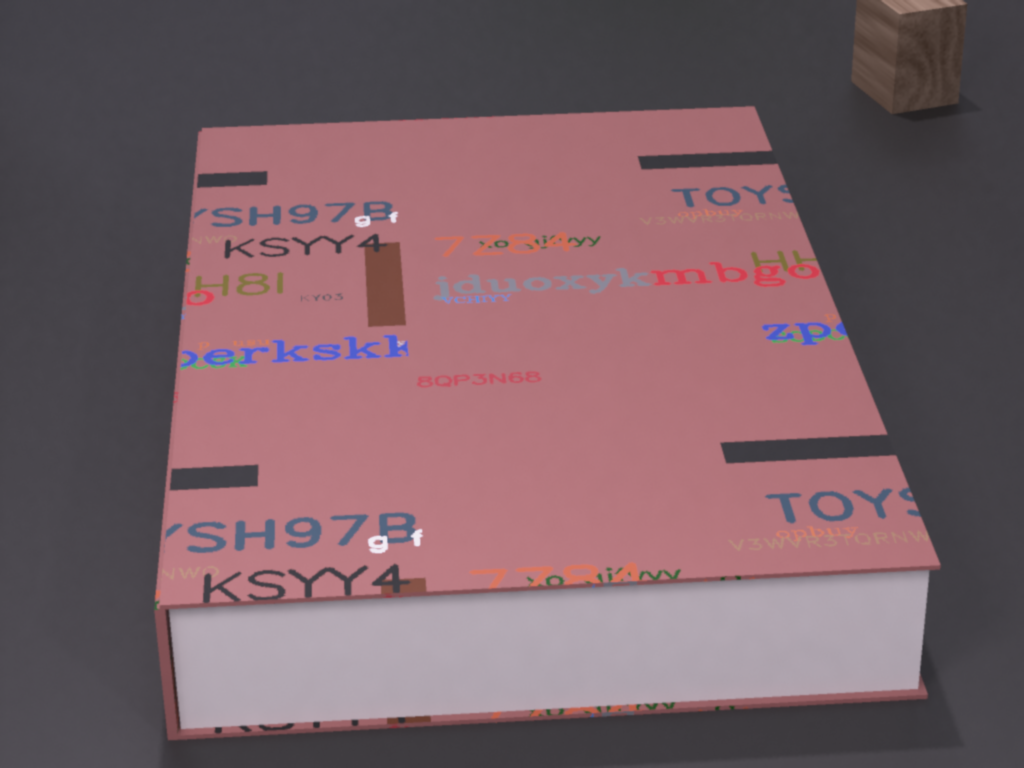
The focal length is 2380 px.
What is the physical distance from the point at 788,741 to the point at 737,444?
6.6cm

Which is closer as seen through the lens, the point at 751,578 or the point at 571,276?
the point at 751,578

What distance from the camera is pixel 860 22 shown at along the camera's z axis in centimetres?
72.2

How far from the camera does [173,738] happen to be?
1.510ft

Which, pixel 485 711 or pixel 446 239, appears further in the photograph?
pixel 446 239

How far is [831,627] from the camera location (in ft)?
1.514

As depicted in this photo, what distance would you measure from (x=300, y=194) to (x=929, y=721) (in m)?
0.220

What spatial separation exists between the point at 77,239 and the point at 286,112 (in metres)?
0.098

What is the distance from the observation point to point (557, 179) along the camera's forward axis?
60.2cm

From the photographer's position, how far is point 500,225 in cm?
58.0

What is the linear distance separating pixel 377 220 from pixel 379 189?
18mm

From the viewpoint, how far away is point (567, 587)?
0.449m

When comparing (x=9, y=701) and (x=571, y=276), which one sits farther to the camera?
(x=571, y=276)

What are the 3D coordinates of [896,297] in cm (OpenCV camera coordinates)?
(9.9, -2.2, 61.4)

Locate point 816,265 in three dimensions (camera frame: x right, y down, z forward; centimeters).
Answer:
(7.2, -2.8, 56.1)

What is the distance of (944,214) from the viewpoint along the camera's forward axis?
65.5cm

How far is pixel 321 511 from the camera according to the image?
471 mm
